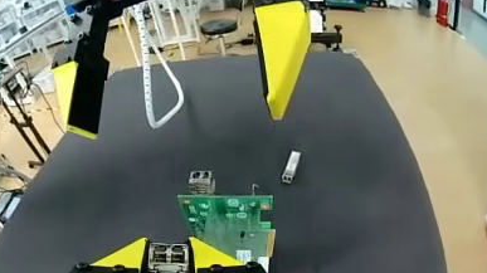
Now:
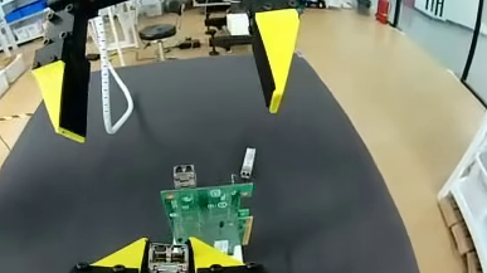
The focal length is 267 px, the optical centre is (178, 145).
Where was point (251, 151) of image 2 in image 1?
[295, 155]
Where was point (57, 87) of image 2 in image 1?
[69, 87]
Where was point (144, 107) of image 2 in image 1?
[195, 102]
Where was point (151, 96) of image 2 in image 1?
[204, 91]
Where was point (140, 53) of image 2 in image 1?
[202, 48]
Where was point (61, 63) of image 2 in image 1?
[74, 64]
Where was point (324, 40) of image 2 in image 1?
[383, 42]
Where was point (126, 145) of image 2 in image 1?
[172, 139]
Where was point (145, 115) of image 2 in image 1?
[196, 110]
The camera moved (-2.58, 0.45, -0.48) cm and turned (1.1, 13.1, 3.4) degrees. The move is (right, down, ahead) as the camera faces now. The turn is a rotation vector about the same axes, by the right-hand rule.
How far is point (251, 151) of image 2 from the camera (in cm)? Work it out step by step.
In image 1: (295, 155)
Lens distortion: too large to triangulate
Estimated depth ≈ 39.1 cm
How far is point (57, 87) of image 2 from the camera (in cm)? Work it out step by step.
In image 1: (69, 87)
Lens distortion: too large to triangulate
Estimated depth ≈ 11.1 cm
